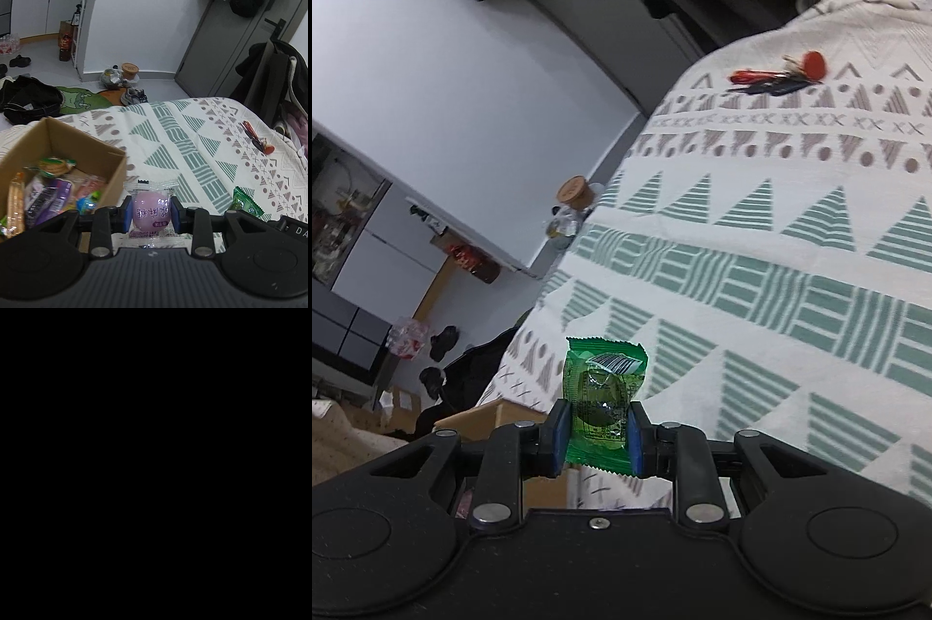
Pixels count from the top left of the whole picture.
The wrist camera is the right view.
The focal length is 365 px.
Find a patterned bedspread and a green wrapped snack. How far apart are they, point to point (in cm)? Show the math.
Patterned bedspread: pixel (808, 244), depth ≈ 26.2 cm
Green wrapped snack: pixel (602, 395), depth ≈ 13.4 cm
Offset in the image plane ≈ 19.5 cm
Depth offset = 26.2 − 13.4 = 12.8 cm
Straight-line distance = √(offset in the image plane² + depth offset²) = √(19.5² + 12.8²) = 23.3 cm
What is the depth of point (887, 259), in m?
0.204
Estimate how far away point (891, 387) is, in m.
0.172
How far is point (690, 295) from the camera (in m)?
0.341
